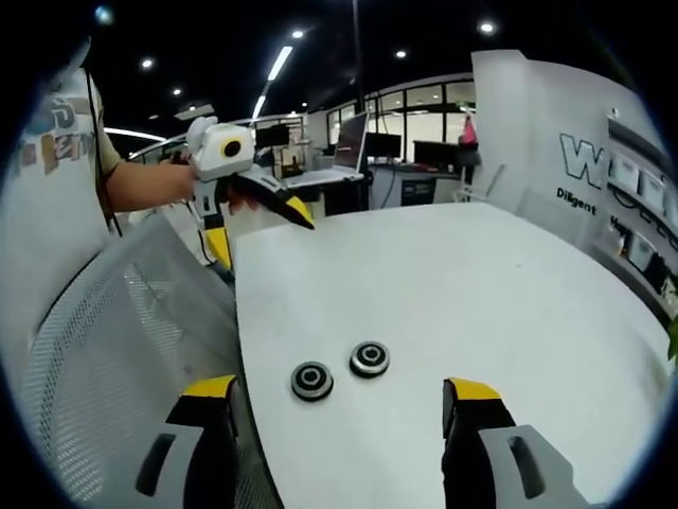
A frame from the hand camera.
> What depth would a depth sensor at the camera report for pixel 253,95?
The camera is 268.3 cm from pixel 253,95.
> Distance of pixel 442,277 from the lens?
Around 38.4 cm.
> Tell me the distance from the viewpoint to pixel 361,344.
About 24.3 cm from the camera.
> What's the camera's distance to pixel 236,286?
The camera is 36.8 cm from pixel 236,286.
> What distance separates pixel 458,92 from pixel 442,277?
Close to 321.8 cm.
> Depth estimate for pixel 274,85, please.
Depth: 251.4 cm.
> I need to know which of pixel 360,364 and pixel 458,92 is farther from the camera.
I'd go with pixel 458,92.
